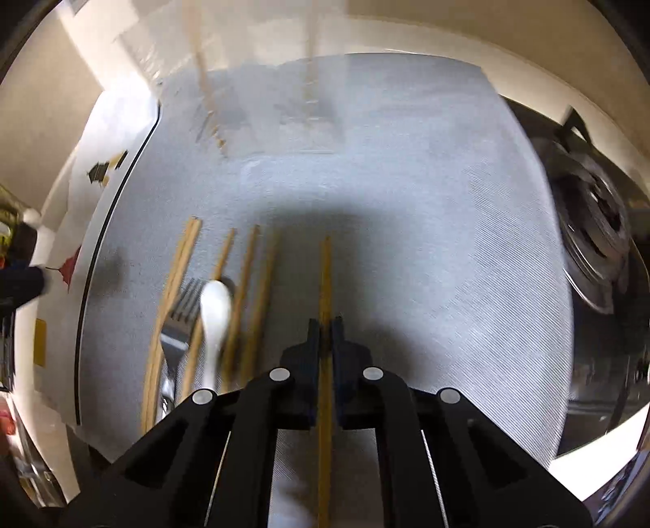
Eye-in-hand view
what depth is the surface at x=351, y=265 at
Reply in plain English.
154mm or so.
Estimate the real-world distance between the surface at x=176, y=180 and the surface at x=309, y=403. Reply in plain English.
Straight line: 227mm.
What's the depth to the surface at x=170, y=237? Reply in plain English.
It's roughly 177mm from the lens.
Of the surface at x=345, y=150 and the surface at x=309, y=403, which one is farther from the camera? Reply in plain English.
It's the surface at x=345, y=150.
What distance is the surface at x=296, y=204 from the camera at? Reply in plain English.
174mm or so.
the depth at the surface at x=176, y=180? Reply in plain English.
198mm from the camera.
